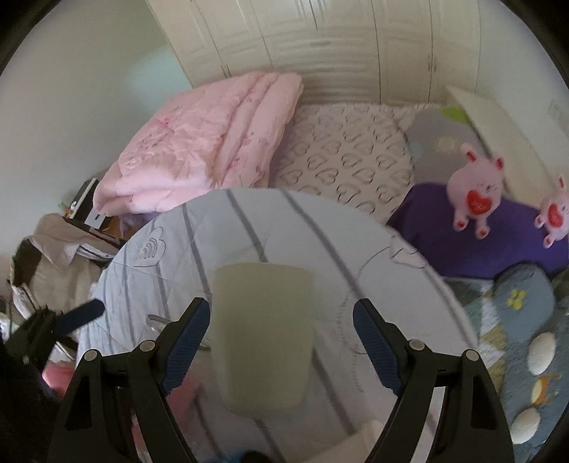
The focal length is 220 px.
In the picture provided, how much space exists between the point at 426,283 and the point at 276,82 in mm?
1219

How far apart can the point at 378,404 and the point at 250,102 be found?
42.76 inches

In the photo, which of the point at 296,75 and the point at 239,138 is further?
the point at 296,75

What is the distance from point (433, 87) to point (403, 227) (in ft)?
4.886

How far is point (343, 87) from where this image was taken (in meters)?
1.282

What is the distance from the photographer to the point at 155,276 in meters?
0.246

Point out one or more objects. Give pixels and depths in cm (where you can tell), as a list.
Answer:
- round striped table [285,228]: 23.2 cm
- pale yellow-green cup [263,338]

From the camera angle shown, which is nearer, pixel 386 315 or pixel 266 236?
pixel 386 315

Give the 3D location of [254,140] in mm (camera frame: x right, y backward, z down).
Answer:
(-94, -745, -382)

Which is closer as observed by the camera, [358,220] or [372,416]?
[372,416]

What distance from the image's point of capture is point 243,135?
0.760 metres

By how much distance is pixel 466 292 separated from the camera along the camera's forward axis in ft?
1.366

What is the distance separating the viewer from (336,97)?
4.502 ft

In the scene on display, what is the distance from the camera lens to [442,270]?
0.373 m

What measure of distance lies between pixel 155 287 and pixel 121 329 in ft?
0.281

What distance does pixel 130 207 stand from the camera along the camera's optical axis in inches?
32.94

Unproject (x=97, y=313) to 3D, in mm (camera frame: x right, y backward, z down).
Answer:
(-163, -137, 62)

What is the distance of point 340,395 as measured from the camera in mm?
143
